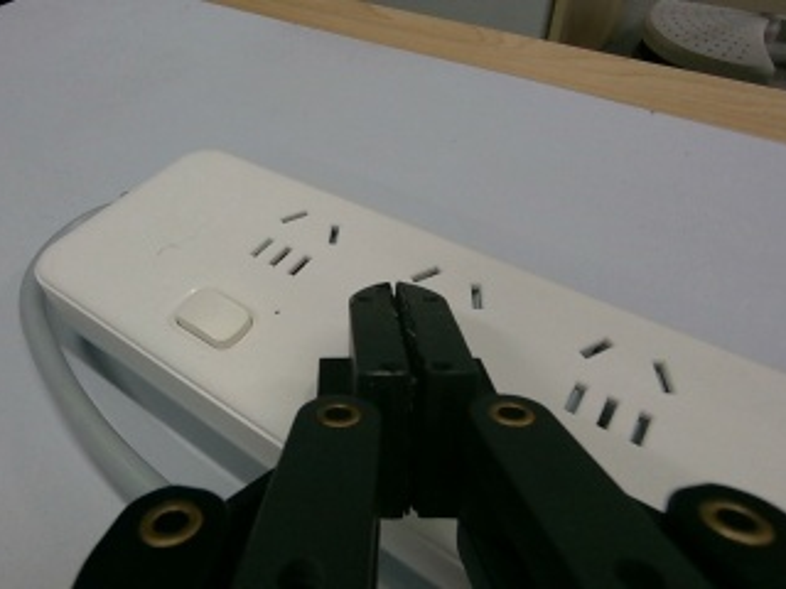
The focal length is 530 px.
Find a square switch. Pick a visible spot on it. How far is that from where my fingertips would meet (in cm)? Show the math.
Where the fingertips would meet: at (389, 335), depth: about 11.2 cm
Square switch: at (212, 320), depth: about 12.3 cm
Forward = object depth - fingertip depth = 12.3 - 11.2 = 1.1 cm
Right of the fingertips: about -4.0 cm
Down from the fingertips: about -0.3 cm
Total distance = sqrt(forward^2 + right^2 + down^2) = sqrt(1.1^2 + (-4.0)^2 + (-0.3)^2) = 4.2 cm
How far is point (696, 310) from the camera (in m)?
0.16
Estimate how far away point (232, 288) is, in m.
0.13
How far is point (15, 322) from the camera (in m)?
0.17
